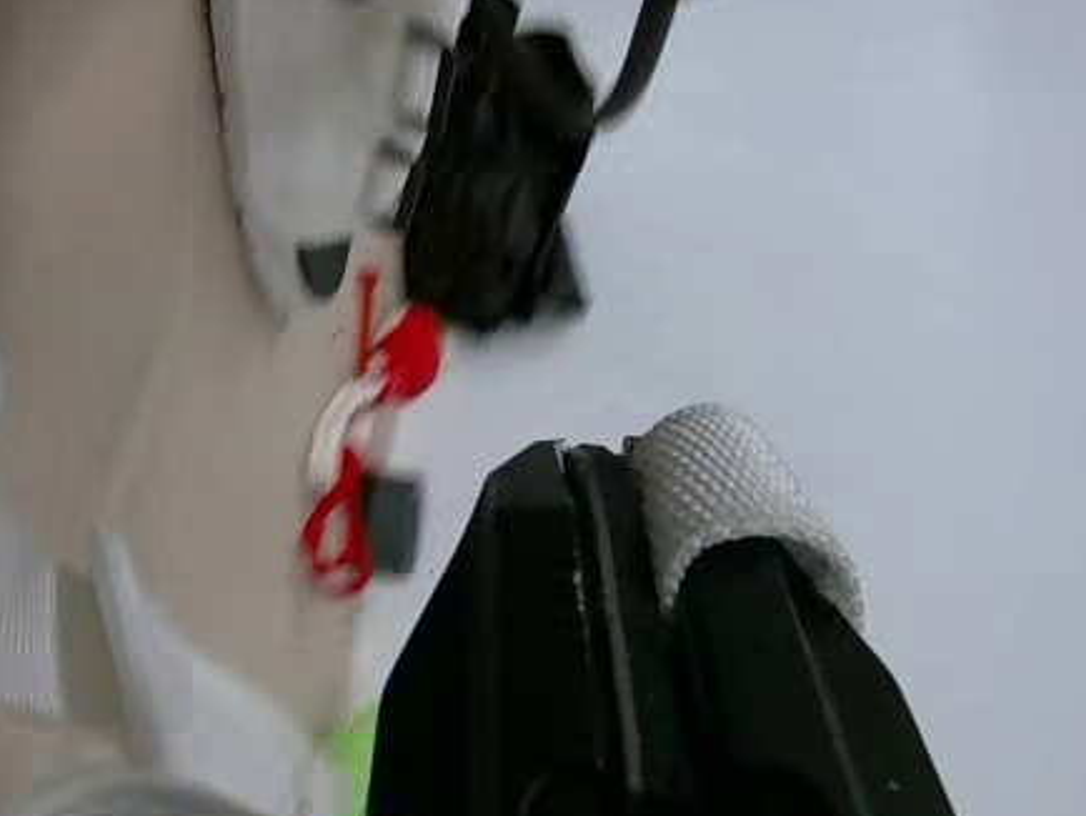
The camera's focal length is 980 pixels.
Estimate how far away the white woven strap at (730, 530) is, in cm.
6.9
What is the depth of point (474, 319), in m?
0.738
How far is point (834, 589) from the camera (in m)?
0.068
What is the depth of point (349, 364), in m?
0.568
